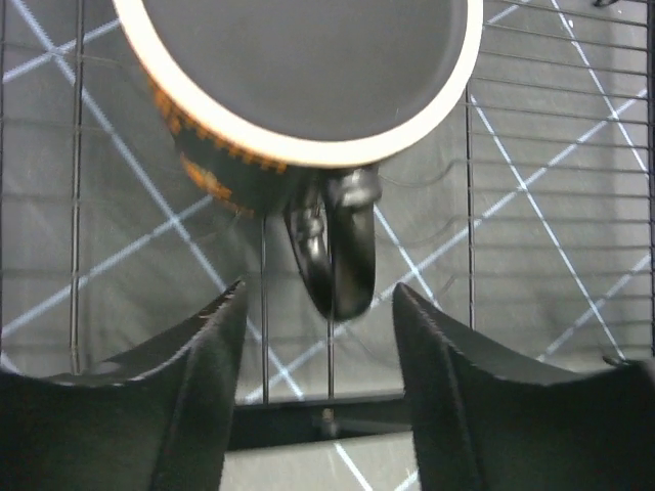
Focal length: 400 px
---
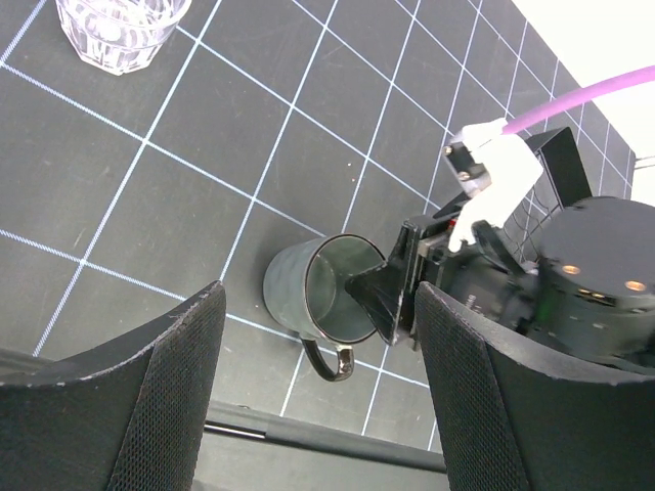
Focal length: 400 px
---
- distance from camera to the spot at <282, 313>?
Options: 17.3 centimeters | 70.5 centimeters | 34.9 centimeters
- 34.9 centimeters
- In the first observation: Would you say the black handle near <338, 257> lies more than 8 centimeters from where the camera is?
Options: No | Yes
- Yes
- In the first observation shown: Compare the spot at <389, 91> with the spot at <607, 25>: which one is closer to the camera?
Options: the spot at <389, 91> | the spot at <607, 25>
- the spot at <389, 91>
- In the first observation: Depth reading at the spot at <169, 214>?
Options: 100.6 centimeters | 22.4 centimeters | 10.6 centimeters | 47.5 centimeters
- 22.4 centimeters
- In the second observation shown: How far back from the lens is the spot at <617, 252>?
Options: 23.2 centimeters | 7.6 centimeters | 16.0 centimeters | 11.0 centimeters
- 16.0 centimeters
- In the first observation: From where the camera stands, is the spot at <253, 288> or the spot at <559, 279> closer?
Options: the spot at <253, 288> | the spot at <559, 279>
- the spot at <253, 288>
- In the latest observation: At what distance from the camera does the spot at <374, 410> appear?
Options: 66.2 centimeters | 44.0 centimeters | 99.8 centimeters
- 44.0 centimeters
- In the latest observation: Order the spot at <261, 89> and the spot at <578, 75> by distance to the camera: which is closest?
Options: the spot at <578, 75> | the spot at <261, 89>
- the spot at <261, 89>
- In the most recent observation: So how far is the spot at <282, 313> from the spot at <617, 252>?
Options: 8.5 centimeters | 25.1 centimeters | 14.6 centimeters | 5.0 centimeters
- 25.1 centimeters
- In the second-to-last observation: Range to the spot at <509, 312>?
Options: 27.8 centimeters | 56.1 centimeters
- 27.8 centimeters
